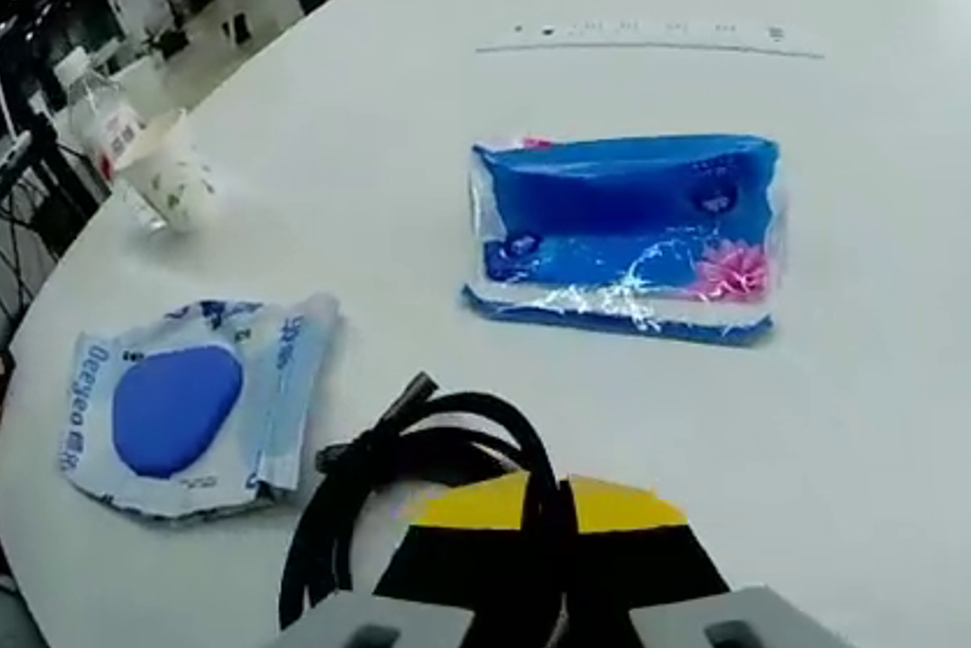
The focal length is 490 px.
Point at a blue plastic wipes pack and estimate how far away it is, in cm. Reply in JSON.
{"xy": [644, 235], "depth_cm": 20.3}
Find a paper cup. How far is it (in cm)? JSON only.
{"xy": [159, 161], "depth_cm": 25.2}
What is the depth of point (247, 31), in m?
3.719
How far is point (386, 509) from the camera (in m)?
0.152
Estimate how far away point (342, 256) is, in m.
0.247
